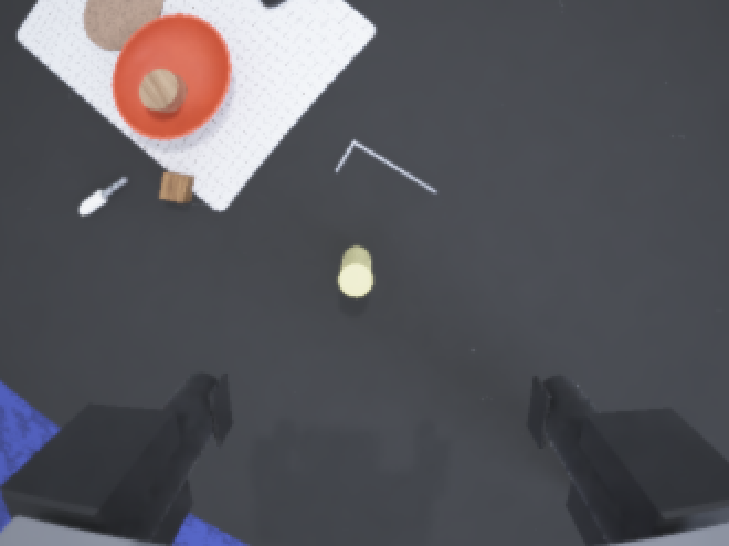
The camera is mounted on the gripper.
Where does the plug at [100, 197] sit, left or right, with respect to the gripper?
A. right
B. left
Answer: B.
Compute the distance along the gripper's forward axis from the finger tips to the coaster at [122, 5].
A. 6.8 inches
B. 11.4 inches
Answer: B.
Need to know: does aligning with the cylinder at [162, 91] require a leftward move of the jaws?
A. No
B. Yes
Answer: B.
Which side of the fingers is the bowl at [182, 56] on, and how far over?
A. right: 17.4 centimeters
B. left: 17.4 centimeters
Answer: B.
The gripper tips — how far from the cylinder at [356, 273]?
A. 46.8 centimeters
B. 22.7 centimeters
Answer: B.
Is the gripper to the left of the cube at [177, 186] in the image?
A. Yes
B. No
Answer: B.
